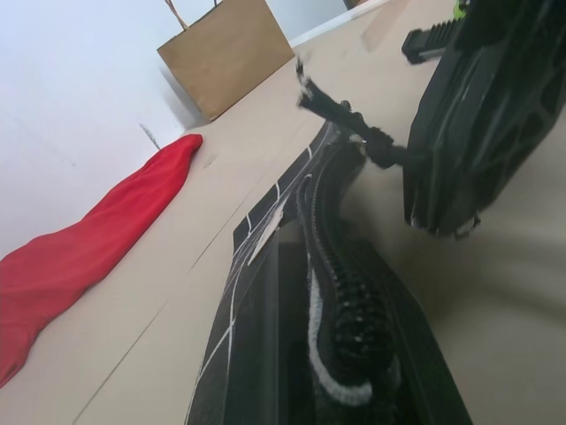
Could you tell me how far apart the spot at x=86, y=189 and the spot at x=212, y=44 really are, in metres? 0.338 m
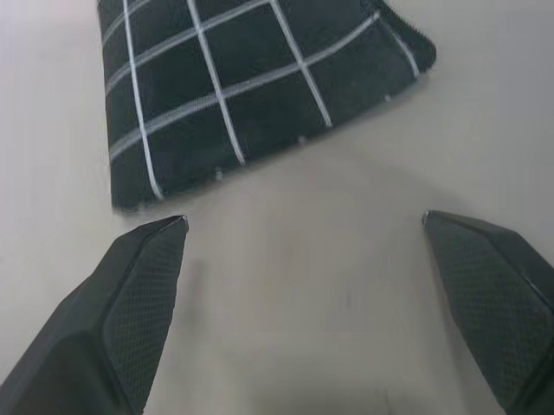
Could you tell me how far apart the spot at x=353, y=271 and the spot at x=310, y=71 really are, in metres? 0.070 m
